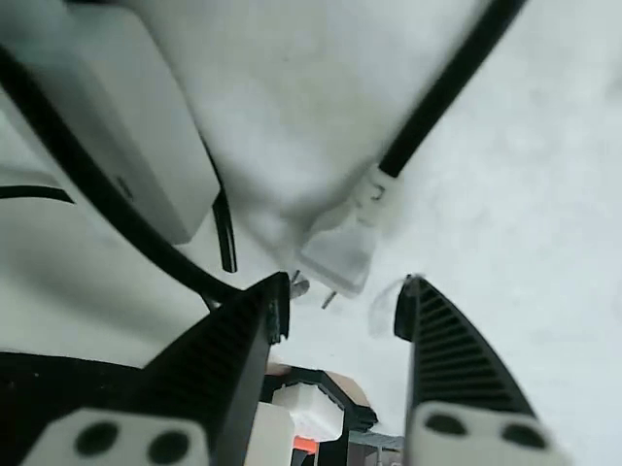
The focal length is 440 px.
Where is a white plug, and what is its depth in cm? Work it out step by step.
Pixel: (335, 254)
Endpoints: (313, 225), (376, 244)
Apparent size = √((376 - 313)² + (244 - 225)²) = 66 px
Real size ≈ 1.8 cm
Depth = focal length · real size / apparent size = 440 · 1.8 / 66 = 12.0 cm
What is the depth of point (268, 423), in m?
0.21
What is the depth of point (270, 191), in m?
0.12
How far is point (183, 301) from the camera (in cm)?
18.0
